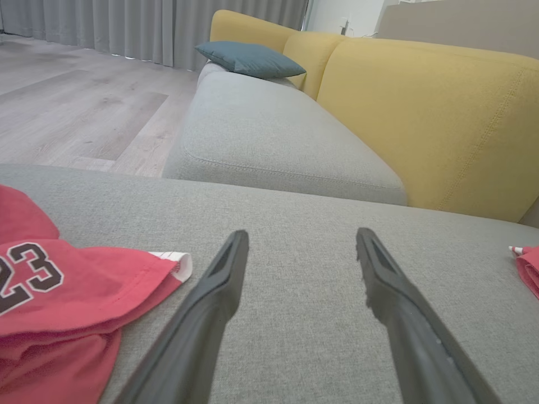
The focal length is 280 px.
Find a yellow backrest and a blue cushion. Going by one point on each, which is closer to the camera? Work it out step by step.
Yellow backrest: at (446, 118), depth ≈ 64.8 cm
Blue cushion: at (246, 59), depth ≈ 143.3 cm
Depths: 64.8 < 143.3
Answer: yellow backrest
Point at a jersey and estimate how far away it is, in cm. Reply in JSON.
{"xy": [25, 303], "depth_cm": 13.7}
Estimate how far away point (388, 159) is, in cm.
83.7
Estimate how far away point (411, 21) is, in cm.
132.4
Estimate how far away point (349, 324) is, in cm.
21.5
